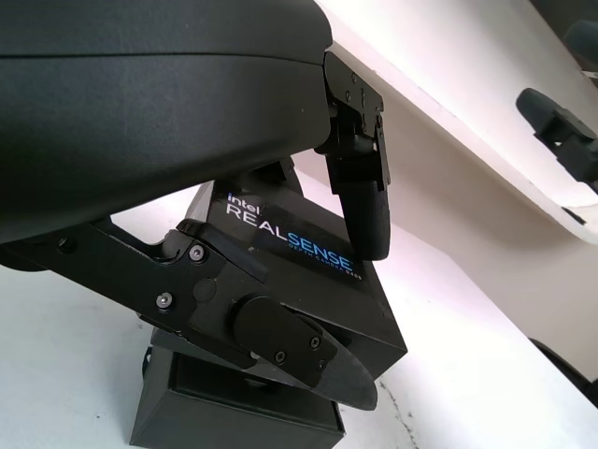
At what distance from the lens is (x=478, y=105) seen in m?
0.723

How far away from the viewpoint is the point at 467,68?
26.91 inches

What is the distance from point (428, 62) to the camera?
663mm

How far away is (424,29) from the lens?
0.631 m

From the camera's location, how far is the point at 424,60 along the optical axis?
0.659m

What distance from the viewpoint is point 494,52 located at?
2.235ft

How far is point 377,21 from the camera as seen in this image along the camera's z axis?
60.9 centimetres

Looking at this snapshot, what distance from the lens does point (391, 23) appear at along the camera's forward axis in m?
0.614
